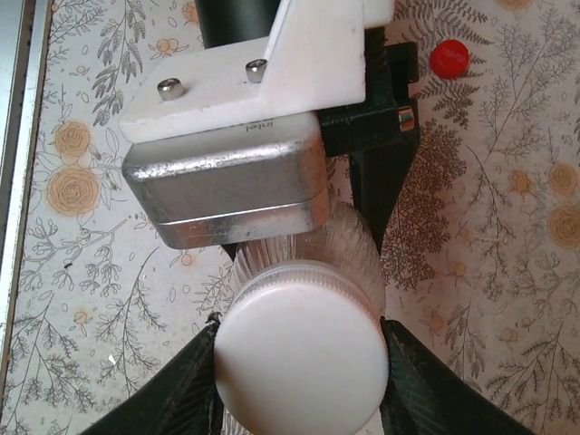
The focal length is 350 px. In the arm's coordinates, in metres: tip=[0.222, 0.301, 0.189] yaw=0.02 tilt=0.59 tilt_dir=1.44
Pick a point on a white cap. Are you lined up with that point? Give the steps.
White cap: at (301, 357)
Going straight down, the gripper lands at: (298, 338)
Gap right in the picture ≈ -0.002 m
Gap up in the picture ≈ 0.001 m
Picture right, in the arm's axes = (cos(yaw), sin(yaw)) = (cos(0.02), sin(0.02)) = (1.000, 0.020)
Picture up, in the arm's axes = (-sin(yaw), cos(yaw)) = (-0.020, 1.000)
Move = gap right × picture right + gap up × picture up = -0.002 × (1.000, 0.020) + 0.001 × (-0.020, 1.000) = (-0.002, 0.001) m
Target = tip + move = (0.222, 0.301) + (-0.002, 0.001) = (0.220, 0.302) m
Distance to move = √((-0.002)² + 0.001²) = 0.002 m
Lined up (within 0.02 m)? 0.002 < 0.02, so yes
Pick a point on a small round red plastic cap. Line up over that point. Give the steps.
Small round red plastic cap: at (449, 56)
Going straight down, the gripper lands at: (298, 338)
Gap right in the picture ≈ 0.145 m
Gap up in the picture ≈ 0.186 m
Picture right, in the arm's axes = (cos(yaw), sin(yaw)) = (cos(0.02), sin(0.02)) = (1.000, 0.020)
Picture up, in the arm's axes = (-sin(yaw), cos(yaw)) = (-0.020, 1.000)
Move = gap right × picture right + gap up × picture up = 0.145 × (1.000, 0.020) + 0.186 × (-0.020, 1.000) = (0.141, 0.189) m
Target = tip + move = (0.222, 0.301) + (0.141, 0.189) = (0.363, 0.490) m
Distance to move = √(0.141² + 0.189²) = 0.236 m
Lined up to begin with (within 0.02 m)? 0.236 ≥ 0.02, so no
